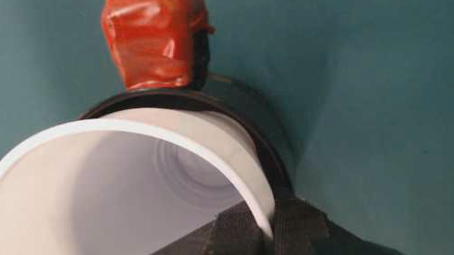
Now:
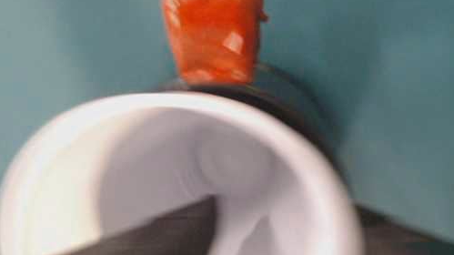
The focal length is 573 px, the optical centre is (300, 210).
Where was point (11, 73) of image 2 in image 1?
out of view
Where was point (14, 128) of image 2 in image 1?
out of view
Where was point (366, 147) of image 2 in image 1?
[325, 155]
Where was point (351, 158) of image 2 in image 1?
[311, 167]
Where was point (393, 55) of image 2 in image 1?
[349, 66]
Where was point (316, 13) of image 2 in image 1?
[274, 27]
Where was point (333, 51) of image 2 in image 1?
[291, 63]
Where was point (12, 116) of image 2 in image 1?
out of view
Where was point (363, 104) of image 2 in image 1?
[321, 114]
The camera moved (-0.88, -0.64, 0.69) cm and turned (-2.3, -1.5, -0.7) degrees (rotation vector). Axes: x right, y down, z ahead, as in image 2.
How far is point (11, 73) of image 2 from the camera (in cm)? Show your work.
In image 1: out of view, so can't triangulate
Depth ~ 21.4 cm
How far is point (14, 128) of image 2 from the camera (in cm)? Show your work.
In image 1: out of view, so can't triangulate
Depth ~ 22.1 cm
